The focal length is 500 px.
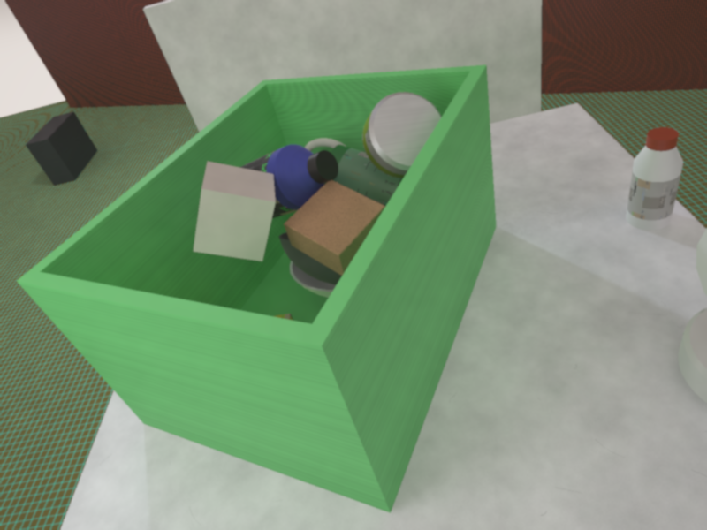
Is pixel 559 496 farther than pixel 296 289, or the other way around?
pixel 296 289

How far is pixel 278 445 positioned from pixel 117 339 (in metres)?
0.161

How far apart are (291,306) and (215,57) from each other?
635 mm

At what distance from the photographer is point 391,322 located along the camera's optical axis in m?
0.381

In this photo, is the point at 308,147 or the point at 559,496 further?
the point at 308,147

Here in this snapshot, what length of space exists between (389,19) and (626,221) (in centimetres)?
62.4

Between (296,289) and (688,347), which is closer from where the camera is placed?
(688,347)

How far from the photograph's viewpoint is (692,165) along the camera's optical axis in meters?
2.006

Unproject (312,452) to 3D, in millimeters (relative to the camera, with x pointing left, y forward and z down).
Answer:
(33, 408, 152)

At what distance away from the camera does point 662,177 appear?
0.562 m

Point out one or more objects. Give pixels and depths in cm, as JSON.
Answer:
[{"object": "block", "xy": [234, 212], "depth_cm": 44.0}, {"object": "can", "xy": [399, 132], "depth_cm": 51.5}, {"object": "bottle", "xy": [655, 181], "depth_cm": 56.7}, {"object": "box", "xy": [333, 225], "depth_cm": 46.4}]

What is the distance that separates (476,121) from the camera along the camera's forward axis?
533mm

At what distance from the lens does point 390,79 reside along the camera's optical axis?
586mm

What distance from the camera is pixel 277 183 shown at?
0.491 metres

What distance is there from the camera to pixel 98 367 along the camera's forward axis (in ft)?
1.615

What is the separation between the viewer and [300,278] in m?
0.618

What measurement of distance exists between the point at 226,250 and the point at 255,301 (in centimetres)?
22.3

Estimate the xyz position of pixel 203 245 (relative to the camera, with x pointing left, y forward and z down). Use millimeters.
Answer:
(135, 452, -18)
